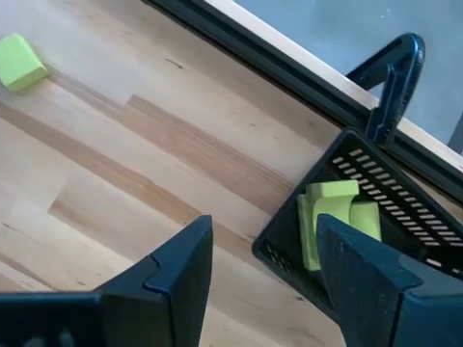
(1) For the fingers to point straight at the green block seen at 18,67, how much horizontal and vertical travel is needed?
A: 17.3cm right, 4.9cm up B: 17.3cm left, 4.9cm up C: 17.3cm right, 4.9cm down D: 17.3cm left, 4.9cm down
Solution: B
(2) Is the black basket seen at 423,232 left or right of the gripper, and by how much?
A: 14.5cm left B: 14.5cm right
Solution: B
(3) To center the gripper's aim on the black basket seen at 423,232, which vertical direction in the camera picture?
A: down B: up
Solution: A
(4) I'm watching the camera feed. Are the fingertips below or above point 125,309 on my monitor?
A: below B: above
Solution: B
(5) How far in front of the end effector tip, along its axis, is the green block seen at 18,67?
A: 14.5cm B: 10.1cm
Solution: A
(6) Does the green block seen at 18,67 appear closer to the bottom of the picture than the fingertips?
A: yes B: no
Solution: B
